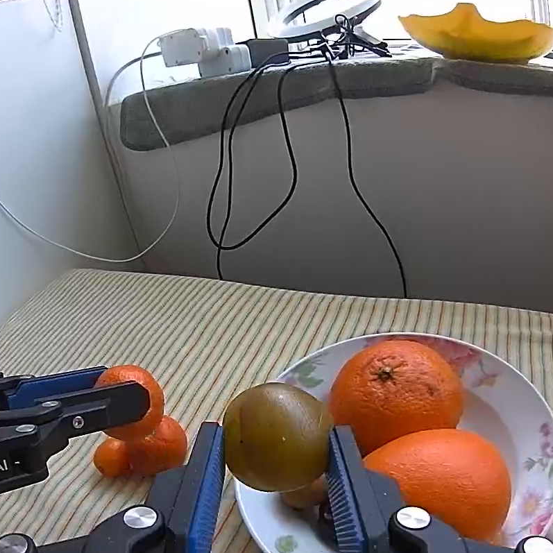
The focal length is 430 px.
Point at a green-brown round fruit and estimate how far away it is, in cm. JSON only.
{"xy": [276, 436], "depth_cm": 10.7}
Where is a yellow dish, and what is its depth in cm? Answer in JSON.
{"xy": [479, 37], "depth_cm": 31.0}
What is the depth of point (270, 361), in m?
0.328
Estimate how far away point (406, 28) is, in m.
0.384
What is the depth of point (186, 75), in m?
0.559
